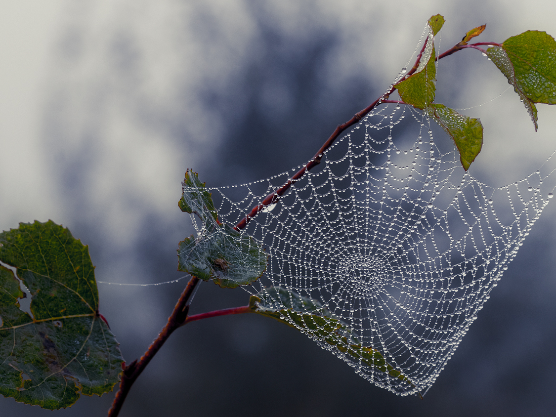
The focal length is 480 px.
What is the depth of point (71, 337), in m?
0.135
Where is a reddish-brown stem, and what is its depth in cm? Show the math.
Position in the image: (336, 134)
Edges: (234, 227), (492, 43)
Span in pixels = √((492 - 234)² + (227 - 43)²) = 317 px
Physical span ≈ 8.7 cm
Depth = focal length × physical span / span in pixels = 480 × 8.7 / 317 = 13.2 cm
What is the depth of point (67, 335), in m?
0.135
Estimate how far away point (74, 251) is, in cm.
13.1
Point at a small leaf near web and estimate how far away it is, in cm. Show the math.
Position in the image: (320, 326)
Edges: (259, 292), (415, 386)
Span in pixels = √((415 - 259)² + (386 - 292)²) = 182 px
Physical span ≈ 6.0 cm
Depth = focal length × physical span / span in pixels = 480 × 6.0 / 182 = 15.8 cm
